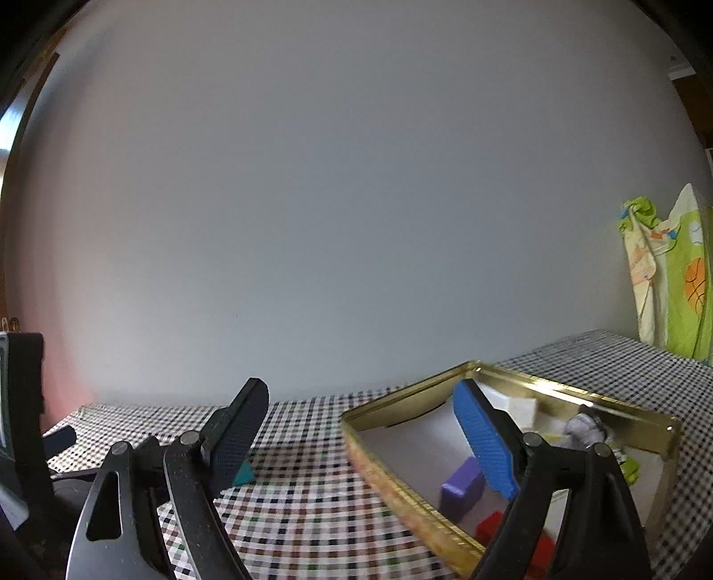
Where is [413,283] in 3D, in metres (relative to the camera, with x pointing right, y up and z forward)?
(0.084, 0.033, 0.418)

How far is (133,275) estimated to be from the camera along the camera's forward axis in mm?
358

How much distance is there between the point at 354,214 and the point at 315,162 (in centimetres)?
10.1

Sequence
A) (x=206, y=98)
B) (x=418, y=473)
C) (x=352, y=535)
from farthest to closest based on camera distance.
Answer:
(x=206, y=98), (x=418, y=473), (x=352, y=535)

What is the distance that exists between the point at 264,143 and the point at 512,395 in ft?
1.688

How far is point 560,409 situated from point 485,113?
495mm

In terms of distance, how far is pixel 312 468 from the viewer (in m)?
0.277

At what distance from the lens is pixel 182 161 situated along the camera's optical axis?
13.22 inches

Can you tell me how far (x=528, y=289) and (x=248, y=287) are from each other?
489mm

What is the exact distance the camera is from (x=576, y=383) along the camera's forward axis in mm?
330

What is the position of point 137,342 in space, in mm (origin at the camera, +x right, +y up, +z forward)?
(-404, -68, 377)

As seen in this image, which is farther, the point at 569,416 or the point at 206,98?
the point at 206,98

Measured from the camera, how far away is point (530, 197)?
1.362ft

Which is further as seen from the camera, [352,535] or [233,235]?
[233,235]

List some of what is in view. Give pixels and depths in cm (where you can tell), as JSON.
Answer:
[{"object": "purple block", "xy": [464, 489], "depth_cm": 16.4}, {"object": "white block", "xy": [517, 408]}]

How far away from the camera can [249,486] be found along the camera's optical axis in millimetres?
244

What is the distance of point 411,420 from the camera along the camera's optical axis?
323 mm

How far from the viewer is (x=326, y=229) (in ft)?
1.271
